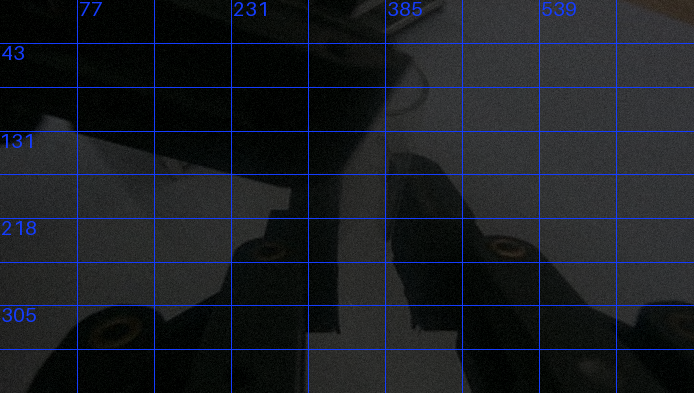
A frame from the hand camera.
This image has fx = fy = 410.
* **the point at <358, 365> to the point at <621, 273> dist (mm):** 130
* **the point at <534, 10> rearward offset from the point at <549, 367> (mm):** 275
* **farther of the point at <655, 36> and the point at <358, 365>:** point at <655, 36>
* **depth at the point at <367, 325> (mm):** 177
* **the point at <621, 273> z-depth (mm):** 194
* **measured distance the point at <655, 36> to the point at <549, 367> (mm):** 354
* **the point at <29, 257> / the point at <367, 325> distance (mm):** 164
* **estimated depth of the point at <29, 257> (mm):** 192
